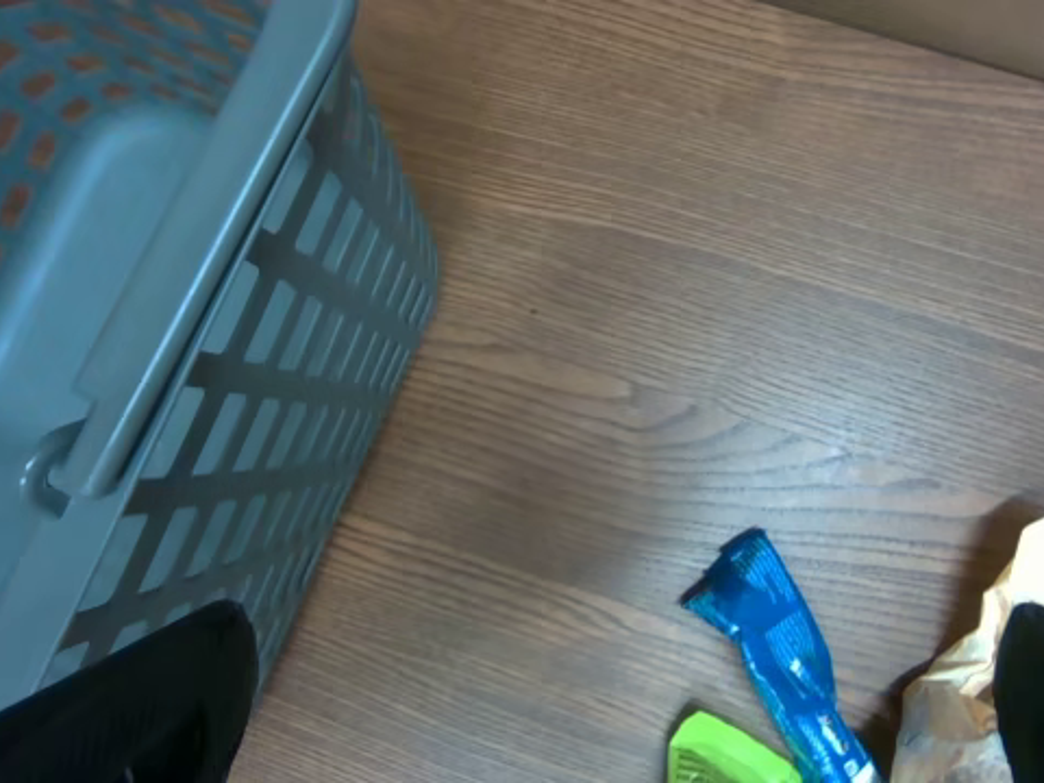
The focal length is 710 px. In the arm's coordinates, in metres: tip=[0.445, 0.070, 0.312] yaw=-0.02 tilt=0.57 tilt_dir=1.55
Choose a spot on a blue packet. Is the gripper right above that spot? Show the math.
Blue packet: at (744, 597)
Going straight down, the gripper lands at: (609, 516)
Error right in the picture ≈ 0.073 m
Error up in the picture ≈ -0.040 m
Picture right, in the arm's axes = (cos(yaw), sin(yaw)) = (cos(-0.02), sin(-0.02)) = (1.000, -0.020)
Picture up, in the arm's axes = (-sin(yaw), cos(yaw)) = (0.020, 1.000)
Move = error right × picture right + error up × picture up = 0.073 × (1.000, -0.020) + (-0.040) × (0.020, 1.000) = (0.072, -0.041) m
New position = tip + move = (0.445, 0.070) + (0.072, -0.041) = (0.517, 0.029) m
Length of the move = √(0.072² + (-0.041)²) = 0.083 m
Lined up (within 0.02 m)? 0.083 ≥ 0.02, so no
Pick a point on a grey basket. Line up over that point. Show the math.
Grey basket: at (179, 262)
Going straight down, the gripper lands at: (609, 516)
Error right in the picture ≈ -0.089 m
Error up in the picture ≈ 0.065 m
Picture right, in the arm's axes = (cos(yaw), sin(yaw)) = (cos(-0.02), sin(-0.02)) = (1.000, -0.020)
Picture up, in the arm's axes = (-sin(yaw), cos(yaw)) = (0.020, 1.000)
Move = error right × picture right + error up × picture up = -0.089 × (1.000, -0.020) + 0.065 × (0.020, 1.000) = (-0.088, 0.067) m
New position = tip + move = (0.445, 0.070) + (-0.088, 0.067) = (0.357, 0.137) m
Length of the move = √((-0.088)² + 0.067²) = 0.111 m
Lined up to begin with (within 0.02 m)? 0.111 ≥ 0.02, so no
